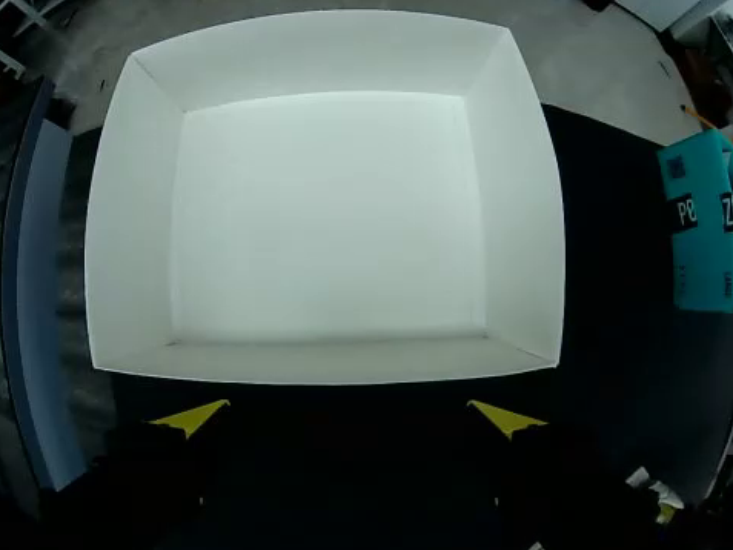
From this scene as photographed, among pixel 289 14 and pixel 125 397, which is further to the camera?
pixel 125 397

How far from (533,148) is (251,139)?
304mm

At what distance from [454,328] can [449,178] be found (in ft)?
0.56

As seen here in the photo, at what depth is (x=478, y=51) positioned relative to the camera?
0.866 ft

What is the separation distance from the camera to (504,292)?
12.16 inches

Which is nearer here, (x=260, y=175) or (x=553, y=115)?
(x=260, y=175)

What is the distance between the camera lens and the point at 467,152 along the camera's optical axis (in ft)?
1.17

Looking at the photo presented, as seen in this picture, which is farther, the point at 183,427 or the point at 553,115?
the point at 553,115

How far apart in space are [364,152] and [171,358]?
295 mm

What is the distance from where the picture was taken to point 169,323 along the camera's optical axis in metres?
0.33

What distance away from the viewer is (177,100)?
30.9 cm

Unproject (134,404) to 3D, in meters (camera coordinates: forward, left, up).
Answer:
(0.325, 0.307, -0.171)

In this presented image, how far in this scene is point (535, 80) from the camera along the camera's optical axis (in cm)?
37.0

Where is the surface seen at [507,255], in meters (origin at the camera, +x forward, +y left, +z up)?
(0.301, -0.140, 0.020)

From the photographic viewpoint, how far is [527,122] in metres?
0.24

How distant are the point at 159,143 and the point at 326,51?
212 mm

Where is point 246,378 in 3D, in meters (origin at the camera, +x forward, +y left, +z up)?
(0.210, 0.084, -0.073)

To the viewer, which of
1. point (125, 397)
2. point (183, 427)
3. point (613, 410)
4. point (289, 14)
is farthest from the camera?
point (613, 410)

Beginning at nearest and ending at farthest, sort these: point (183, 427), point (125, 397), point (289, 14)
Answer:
point (183, 427)
point (289, 14)
point (125, 397)

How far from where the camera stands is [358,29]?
242 millimetres

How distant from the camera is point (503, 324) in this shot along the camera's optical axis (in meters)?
0.31

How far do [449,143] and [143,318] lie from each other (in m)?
0.39

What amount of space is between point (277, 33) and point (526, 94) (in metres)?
0.23
